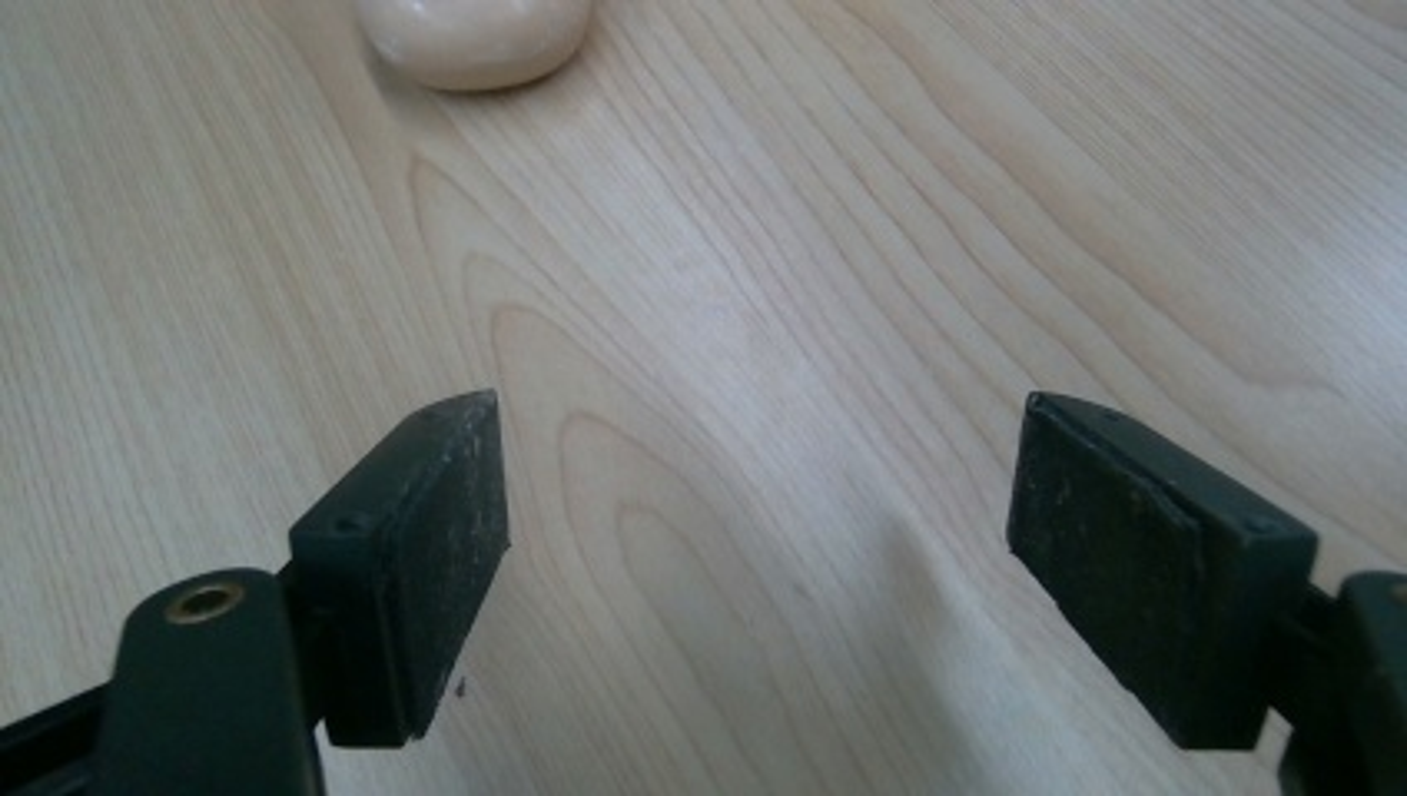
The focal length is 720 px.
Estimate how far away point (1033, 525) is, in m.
0.095
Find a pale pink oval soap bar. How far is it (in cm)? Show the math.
Location: (466, 44)
Opposite edges: (376, 44), (579, 44)
Size in pixels = 579 - 376 = 203 px
Actual size ≈ 4.6 cm
Distance = focal length * actual size / size in pixels = 720 * 4.6 / 203 = 16.3 cm
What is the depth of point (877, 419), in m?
0.141
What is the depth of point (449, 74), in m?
0.166
